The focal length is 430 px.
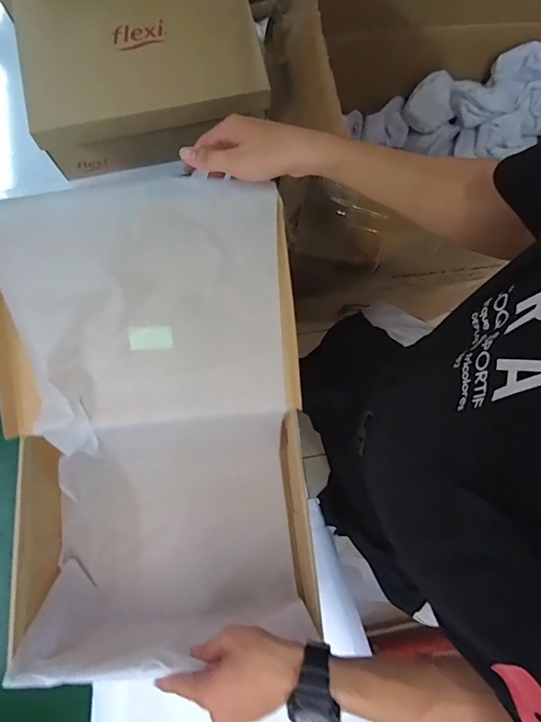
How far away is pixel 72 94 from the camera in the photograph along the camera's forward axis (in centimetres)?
57.5

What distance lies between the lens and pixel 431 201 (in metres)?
0.41

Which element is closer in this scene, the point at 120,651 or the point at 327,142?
the point at 327,142

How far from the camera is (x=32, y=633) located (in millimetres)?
513

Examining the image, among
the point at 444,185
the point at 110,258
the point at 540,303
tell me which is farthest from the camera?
the point at 110,258

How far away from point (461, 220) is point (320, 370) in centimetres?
28.5

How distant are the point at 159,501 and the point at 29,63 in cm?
64.6

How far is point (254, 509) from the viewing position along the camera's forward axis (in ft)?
2.17

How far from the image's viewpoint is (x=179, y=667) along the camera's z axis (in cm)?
47.2

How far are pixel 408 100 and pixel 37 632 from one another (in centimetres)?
107.2

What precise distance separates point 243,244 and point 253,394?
18.1cm

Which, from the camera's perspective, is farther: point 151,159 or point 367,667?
point 151,159

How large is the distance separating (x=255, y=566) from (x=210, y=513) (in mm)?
94

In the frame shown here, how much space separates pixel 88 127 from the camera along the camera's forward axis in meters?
0.57

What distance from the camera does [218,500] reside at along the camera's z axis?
0.65m

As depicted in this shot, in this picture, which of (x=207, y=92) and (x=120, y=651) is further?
(x=207, y=92)

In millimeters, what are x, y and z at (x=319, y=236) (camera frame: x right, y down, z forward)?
(76, -199, 683)

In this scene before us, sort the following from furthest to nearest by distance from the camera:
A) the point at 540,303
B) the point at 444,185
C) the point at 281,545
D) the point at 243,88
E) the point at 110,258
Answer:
the point at 281,545 > the point at 243,88 > the point at 110,258 > the point at 444,185 > the point at 540,303

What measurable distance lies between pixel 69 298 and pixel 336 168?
315 mm

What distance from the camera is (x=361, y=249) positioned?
69.3cm

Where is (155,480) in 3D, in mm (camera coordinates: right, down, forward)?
(-168, 171, 632)

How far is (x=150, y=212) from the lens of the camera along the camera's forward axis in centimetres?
46.7

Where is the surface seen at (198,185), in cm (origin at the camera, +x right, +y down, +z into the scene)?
(-8.2, -19.8, 47.2)
